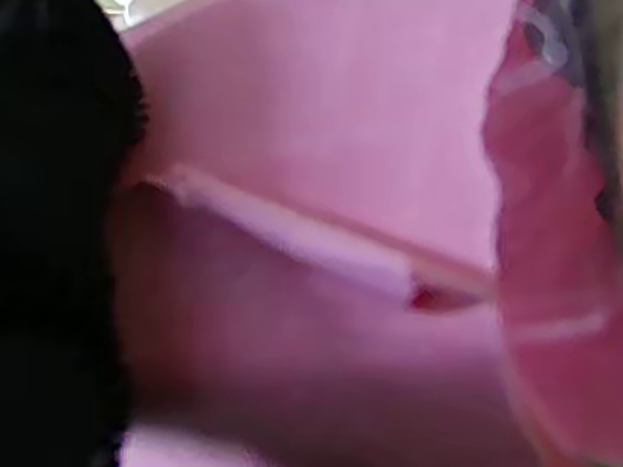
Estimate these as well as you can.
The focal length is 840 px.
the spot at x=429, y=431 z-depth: 7.2 cm.
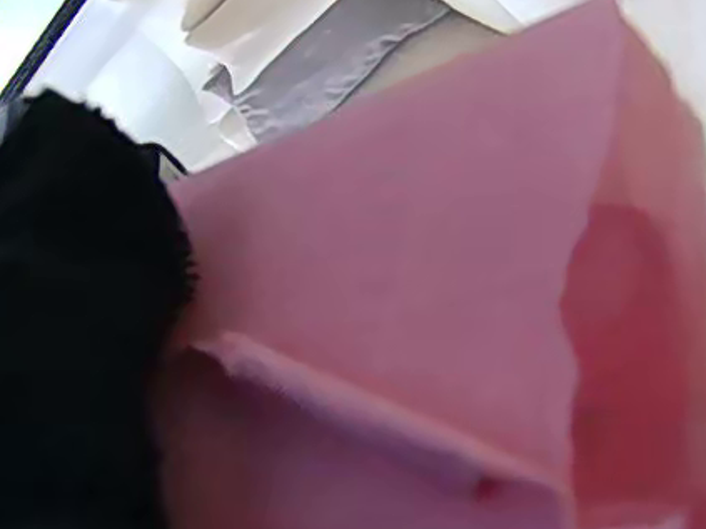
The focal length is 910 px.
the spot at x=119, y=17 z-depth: 117.4 cm.
